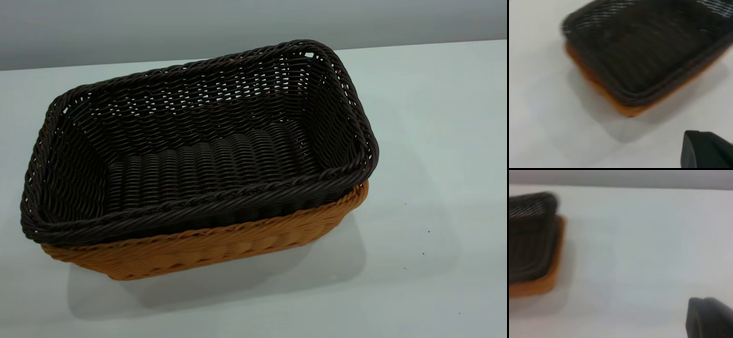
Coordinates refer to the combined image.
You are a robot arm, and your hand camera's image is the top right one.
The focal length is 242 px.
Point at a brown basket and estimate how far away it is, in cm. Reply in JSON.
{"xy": [598, 85], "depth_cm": 36.5}
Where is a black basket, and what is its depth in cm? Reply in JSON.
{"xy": [650, 43], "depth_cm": 48.1}
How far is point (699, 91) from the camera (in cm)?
49.7
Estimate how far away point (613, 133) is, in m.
0.440
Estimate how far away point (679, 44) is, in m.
0.481
